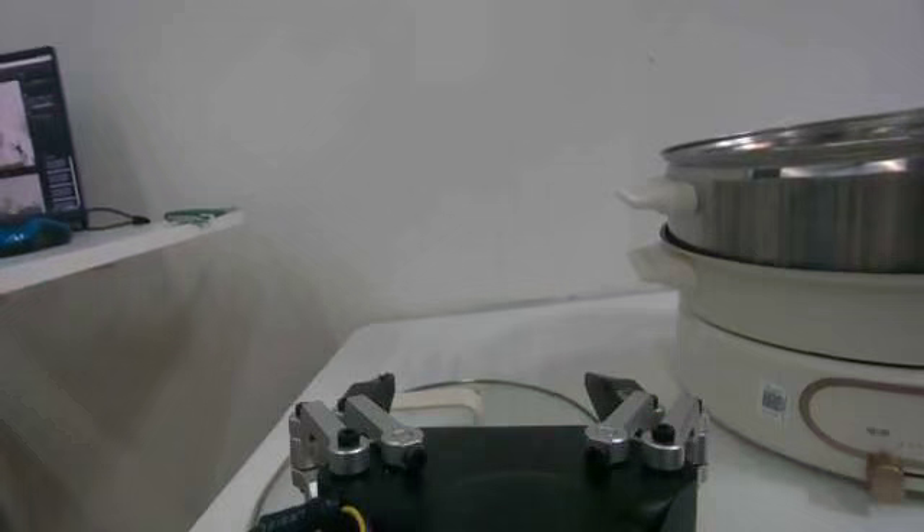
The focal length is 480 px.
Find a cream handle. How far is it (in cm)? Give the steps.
Position in the image: (666, 197)
Edge pixels: (629, 189), (697, 203)
Size in the image = sqrt((697 - 629)^2 + (203 - 189)^2) = 69 px
Real size: about 5.3 cm
Depth = focal length * real size / size in the image = 480 * 5.3 / 69 = 36.9 cm
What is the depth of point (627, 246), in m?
0.699
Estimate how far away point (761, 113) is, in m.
0.632
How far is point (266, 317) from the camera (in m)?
0.794
